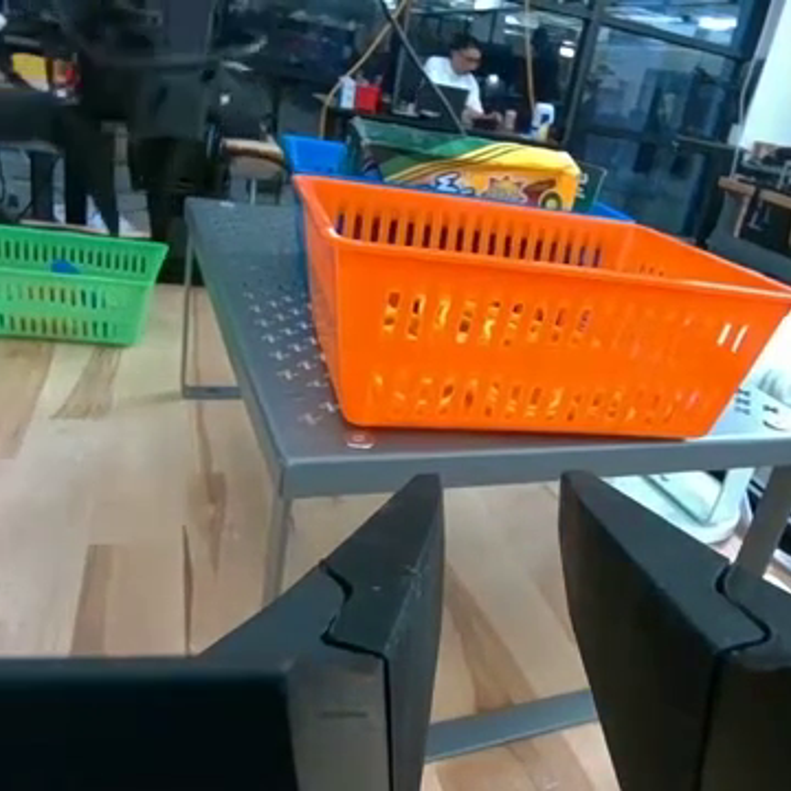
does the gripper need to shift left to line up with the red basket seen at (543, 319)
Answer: no
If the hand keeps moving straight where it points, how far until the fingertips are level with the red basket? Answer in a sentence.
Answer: Moving straight along its axis, the tool tip reaches the level of the red basket after 108 mm.
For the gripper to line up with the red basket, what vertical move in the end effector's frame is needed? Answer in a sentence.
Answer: For the arm to point straight at the red basket, its up/down shift in the gripper's own frame is 2 mm up.
